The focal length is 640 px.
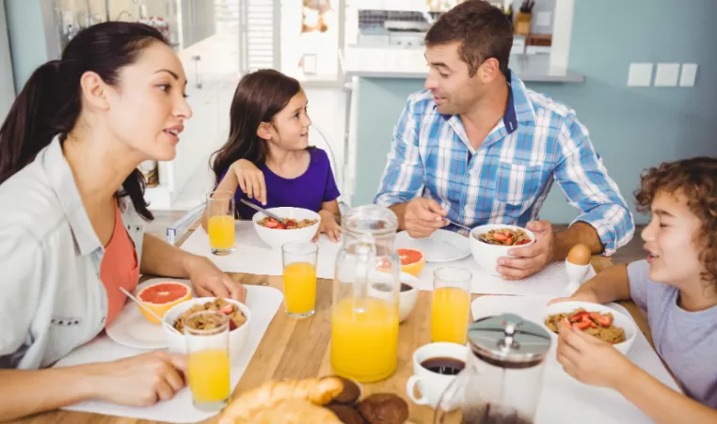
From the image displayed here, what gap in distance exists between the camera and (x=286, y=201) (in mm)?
2215

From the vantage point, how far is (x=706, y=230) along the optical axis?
47.5 inches

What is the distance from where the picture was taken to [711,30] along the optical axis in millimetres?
3637

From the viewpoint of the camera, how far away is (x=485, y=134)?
2078 millimetres

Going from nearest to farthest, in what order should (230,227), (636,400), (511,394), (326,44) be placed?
(511,394) → (636,400) → (230,227) → (326,44)

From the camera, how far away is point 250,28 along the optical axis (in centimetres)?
694

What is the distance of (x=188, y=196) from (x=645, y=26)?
3.01 m

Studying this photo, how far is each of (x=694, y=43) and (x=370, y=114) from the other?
74.8 inches

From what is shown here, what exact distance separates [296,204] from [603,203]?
994 millimetres

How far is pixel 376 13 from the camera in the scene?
698 cm

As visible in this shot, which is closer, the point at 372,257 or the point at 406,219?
the point at 372,257

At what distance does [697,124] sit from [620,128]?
462 millimetres

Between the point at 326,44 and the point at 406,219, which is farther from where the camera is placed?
the point at 326,44

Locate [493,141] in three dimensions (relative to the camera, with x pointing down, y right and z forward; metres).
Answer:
(-0.22, 0.42, 2.00)

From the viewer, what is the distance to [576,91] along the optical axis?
3.71 meters

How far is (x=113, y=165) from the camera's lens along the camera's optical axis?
1.28m

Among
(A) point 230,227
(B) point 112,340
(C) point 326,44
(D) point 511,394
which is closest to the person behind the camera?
(D) point 511,394

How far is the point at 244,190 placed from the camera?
190 centimetres

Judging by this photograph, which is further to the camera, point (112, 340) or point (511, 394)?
point (112, 340)

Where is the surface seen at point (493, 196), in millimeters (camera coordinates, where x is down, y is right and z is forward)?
(-48, 435, 2062)

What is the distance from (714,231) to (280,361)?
84 cm

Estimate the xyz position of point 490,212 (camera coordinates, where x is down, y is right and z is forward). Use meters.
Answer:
(0.00, 0.43, 2.10)

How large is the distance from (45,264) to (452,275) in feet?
2.32
